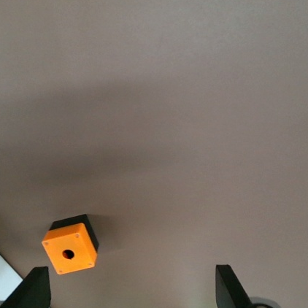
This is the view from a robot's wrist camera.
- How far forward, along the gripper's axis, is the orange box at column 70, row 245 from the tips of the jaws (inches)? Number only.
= 12.8
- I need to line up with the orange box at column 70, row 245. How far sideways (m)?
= 0.129 left
